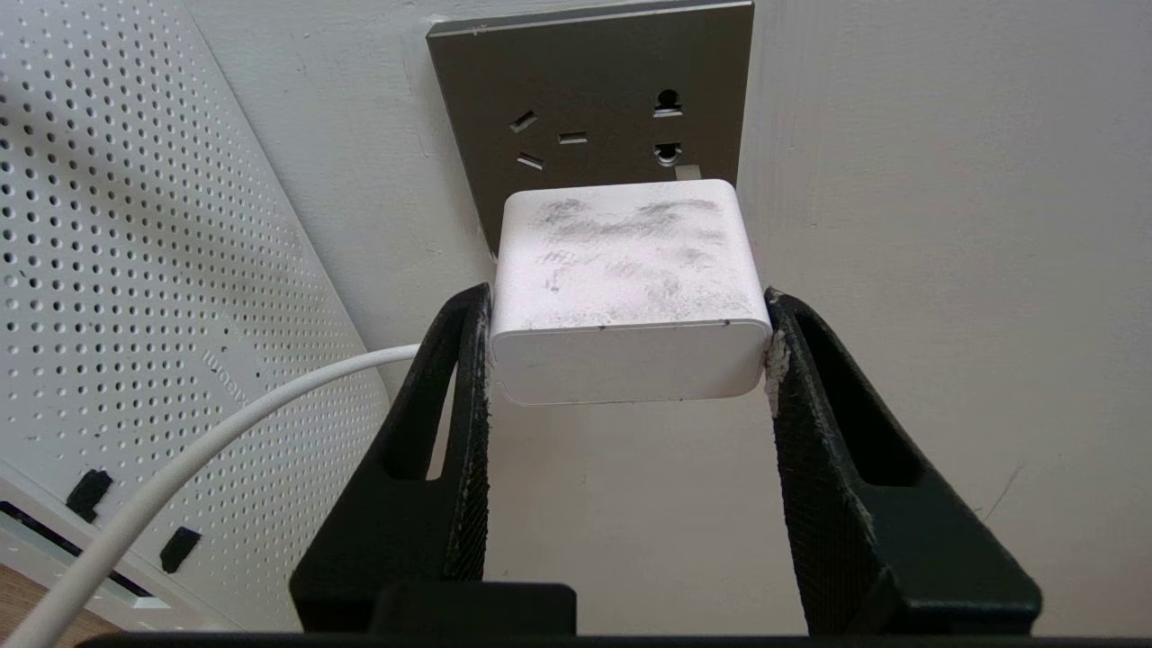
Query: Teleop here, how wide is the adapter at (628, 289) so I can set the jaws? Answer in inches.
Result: 2.1 inches
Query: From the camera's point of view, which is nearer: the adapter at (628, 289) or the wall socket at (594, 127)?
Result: the adapter
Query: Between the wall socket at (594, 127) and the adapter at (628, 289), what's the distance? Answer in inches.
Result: 3.0 inches
